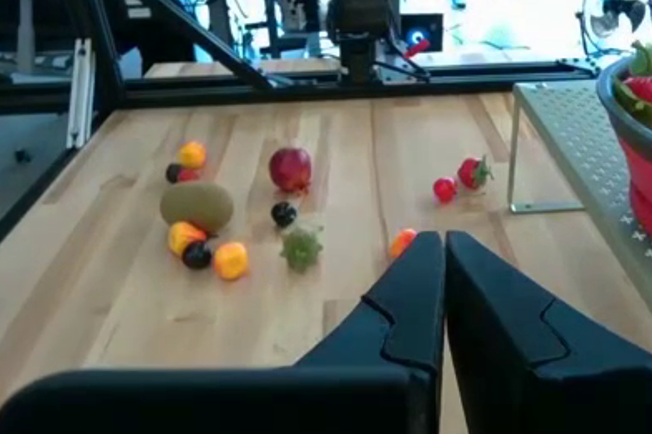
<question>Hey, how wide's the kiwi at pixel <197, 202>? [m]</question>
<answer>0.039 m wide.</answer>
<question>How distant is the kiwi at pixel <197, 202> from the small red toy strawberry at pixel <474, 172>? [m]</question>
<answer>Around 0.284 m, point to point.</answer>
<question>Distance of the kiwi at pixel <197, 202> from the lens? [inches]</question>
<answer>I'd estimate 20.1 in.</answer>
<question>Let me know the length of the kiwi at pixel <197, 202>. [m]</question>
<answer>Roughly 0.068 m.</answer>
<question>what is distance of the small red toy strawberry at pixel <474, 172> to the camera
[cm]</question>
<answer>The camera is 58.6 cm from the small red toy strawberry at pixel <474, 172>.</answer>
